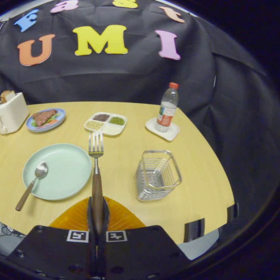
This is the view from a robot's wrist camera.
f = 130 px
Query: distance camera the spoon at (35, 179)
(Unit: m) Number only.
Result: 0.224
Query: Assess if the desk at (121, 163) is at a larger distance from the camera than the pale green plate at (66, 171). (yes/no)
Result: yes
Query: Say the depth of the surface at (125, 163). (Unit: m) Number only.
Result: 0.370
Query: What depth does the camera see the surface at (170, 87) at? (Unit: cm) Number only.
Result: 41.6
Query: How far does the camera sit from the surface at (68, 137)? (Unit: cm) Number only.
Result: 42.7
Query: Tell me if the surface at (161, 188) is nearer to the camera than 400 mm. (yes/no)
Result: yes
